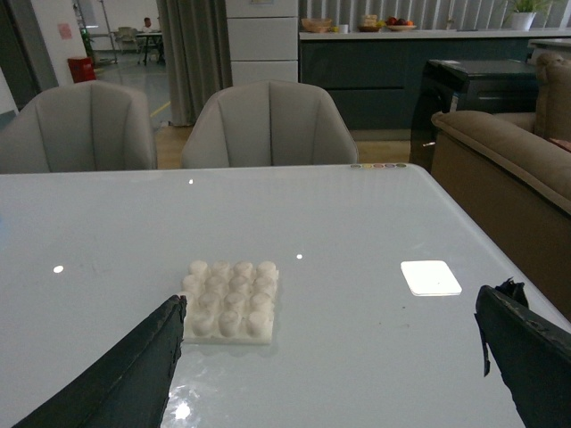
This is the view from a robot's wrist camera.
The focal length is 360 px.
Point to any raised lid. I can't tell, because I don't see any raised lid.
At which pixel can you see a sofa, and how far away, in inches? (513, 152), 46.7 inches
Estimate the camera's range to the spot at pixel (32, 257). The camera is 22.8 inches from the spot at pixel (32, 257).
